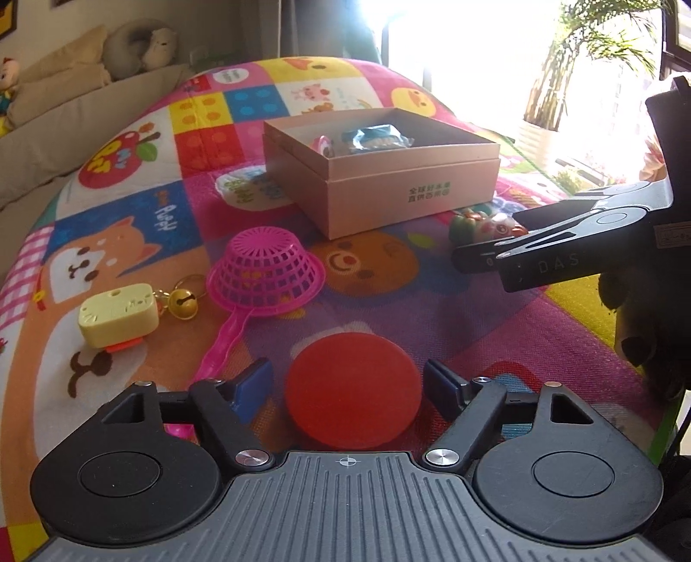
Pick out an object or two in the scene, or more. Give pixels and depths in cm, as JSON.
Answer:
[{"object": "pink strainer", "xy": [268, 268], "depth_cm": 19.1}, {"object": "bell", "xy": [183, 305], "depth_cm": 18.4}, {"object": "red disc", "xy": [352, 391], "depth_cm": 13.0}]

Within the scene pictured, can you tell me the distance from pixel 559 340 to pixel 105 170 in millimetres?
551

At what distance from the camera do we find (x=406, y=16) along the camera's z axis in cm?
221.5

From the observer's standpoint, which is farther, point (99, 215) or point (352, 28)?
point (352, 28)

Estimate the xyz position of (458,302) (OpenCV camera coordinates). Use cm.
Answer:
(7.3, 1.1, 20.4)

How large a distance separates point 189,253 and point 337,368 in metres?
0.182

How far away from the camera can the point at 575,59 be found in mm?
1099

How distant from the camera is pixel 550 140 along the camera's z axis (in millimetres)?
1377

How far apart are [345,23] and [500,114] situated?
1.367 metres

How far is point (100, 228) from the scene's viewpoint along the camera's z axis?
29.5 cm

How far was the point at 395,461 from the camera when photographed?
6.1cm

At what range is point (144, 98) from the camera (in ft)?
2.749

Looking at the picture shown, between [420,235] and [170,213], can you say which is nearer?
[420,235]

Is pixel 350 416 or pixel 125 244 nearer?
pixel 350 416

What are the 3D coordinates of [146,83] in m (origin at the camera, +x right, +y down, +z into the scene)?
(-0.718, -0.723, 0.823)

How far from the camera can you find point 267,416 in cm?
13.8

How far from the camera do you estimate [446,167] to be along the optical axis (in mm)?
266

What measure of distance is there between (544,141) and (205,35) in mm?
1750
